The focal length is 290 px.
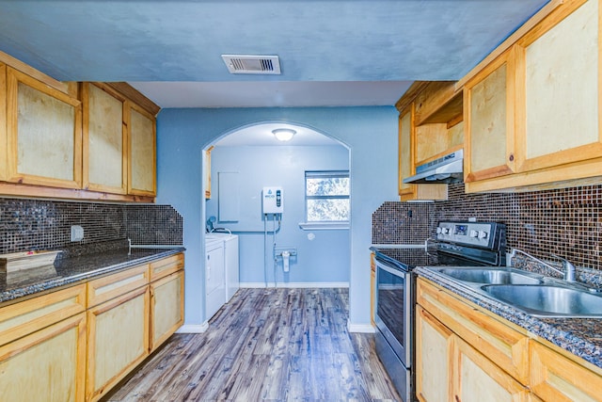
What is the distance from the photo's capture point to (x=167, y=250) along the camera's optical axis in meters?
2.70

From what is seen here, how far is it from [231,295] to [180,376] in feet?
6.12

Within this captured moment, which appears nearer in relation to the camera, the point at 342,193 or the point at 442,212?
the point at 442,212

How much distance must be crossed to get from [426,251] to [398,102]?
55.4 inches

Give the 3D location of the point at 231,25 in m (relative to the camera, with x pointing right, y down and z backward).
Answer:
(-0.31, -0.79, -1.32)

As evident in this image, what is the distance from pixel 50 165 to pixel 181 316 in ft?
5.90

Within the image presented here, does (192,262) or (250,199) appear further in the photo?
(250,199)

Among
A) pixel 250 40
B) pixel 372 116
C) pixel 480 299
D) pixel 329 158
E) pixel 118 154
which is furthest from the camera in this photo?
pixel 329 158

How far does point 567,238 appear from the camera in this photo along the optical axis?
4.79 ft

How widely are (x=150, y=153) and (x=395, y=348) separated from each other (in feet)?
8.95

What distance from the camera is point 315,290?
446 cm

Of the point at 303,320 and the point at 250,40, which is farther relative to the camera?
the point at 303,320

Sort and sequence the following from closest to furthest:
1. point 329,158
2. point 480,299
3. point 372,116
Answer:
point 480,299
point 372,116
point 329,158

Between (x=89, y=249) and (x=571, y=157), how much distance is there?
3.16 metres

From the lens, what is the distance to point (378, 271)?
98.2 inches

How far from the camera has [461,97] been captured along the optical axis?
6.38 feet

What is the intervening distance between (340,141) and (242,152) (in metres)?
2.12

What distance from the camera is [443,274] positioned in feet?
5.28

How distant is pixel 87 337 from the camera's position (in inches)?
67.2

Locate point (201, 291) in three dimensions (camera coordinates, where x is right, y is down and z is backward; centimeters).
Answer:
(-100, 91, -295)

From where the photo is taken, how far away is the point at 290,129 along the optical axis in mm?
3613

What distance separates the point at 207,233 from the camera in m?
4.27

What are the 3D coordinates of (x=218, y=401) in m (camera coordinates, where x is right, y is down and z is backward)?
(-0.54, 1.31, -1.92)
